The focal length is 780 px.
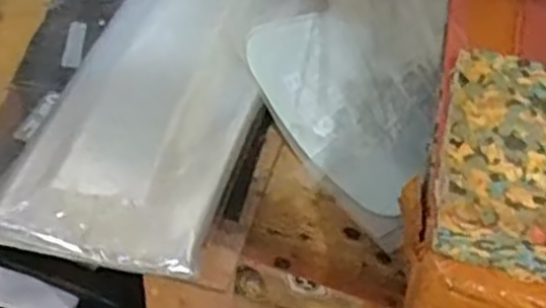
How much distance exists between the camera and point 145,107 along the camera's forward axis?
59.2 centimetres

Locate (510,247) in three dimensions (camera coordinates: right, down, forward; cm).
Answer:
(11.3, 4.5, 36.8)

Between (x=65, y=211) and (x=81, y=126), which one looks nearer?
(x=65, y=211)

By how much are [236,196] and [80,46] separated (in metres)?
0.215

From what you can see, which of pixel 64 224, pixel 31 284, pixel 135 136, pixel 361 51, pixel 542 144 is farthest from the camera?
pixel 31 284

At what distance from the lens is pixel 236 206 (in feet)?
1.838

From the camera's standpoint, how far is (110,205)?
0.517 meters

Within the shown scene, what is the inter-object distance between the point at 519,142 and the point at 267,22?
31.5 centimetres

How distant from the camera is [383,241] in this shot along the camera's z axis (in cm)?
55.0

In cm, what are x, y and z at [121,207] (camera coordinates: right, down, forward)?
(-10.1, 3.5, 51.7)

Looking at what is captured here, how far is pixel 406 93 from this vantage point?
25.92 inches

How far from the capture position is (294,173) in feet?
1.950

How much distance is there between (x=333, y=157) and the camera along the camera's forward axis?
0.602 metres

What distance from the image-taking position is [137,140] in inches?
22.39

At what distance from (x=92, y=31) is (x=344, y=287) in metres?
0.321

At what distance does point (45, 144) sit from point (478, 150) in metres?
0.334

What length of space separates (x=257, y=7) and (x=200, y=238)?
0.249 meters

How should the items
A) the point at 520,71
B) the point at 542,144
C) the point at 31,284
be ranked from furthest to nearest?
1. the point at 31,284
2. the point at 520,71
3. the point at 542,144

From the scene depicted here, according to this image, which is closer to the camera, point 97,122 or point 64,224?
point 64,224

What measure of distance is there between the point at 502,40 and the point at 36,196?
0.331 metres

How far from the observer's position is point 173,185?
0.544 m

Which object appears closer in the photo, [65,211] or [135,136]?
[65,211]

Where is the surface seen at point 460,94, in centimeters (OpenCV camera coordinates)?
(10.3, -3.3, 42.8)
